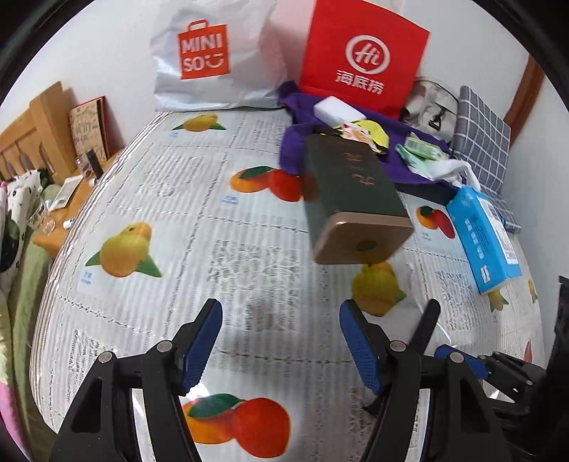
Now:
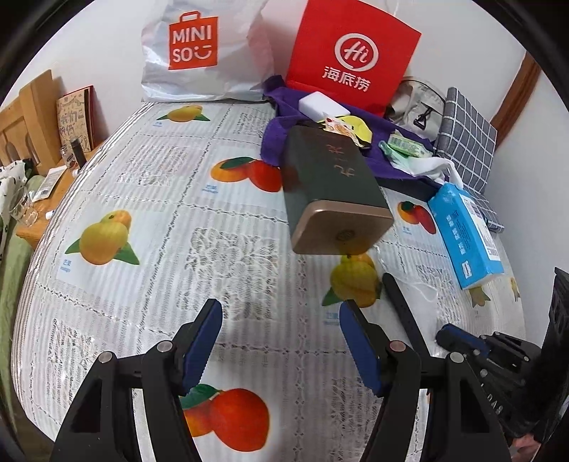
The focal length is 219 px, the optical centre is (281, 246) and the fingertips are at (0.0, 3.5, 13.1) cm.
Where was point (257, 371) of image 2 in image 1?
[279, 381]
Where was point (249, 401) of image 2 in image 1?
[270, 410]
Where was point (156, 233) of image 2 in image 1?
[177, 245]
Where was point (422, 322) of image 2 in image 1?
[441, 329]
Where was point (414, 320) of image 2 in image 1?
[433, 327]
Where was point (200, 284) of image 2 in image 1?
[222, 296]
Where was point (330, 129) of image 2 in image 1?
[346, 135]
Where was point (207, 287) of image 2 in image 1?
[230, 299]
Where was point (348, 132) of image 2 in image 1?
[365, 137]
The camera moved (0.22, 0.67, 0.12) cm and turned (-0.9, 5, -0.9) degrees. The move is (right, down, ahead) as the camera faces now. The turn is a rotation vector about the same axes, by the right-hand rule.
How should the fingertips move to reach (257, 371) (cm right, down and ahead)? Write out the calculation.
Same point in image 1: (279, 381)
Lens distortion: too large to triangulate
Estimated depth: about 13.9 cm
Right of the camera: about -1.7 cm
Down from the camera: about 9.0 cm
Offset = (right, down, depth) - fingertips = (-1.7, 9.0, 13.9) - (0.0, 3.5, 13.1) = (-1.7, 5.5, 0.8) cm
Is that point where the fingertips would close? no
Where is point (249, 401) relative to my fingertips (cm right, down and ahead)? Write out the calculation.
Same point in image 1: (270, 410)
Lens distortion: too large to triangulate
Estimated depth: about 12.5 cm
Right of the camera: about -2.2 cm
Down from the camera: about 10.9 cm
Offset = (right, down, depth) - fingertips = (-2.2, 10.9, 12.5) - (0.0, 3.5, 13.1) = (-2.2, 7.4, -0.6) cm
Is that point where the fingertips would close? no
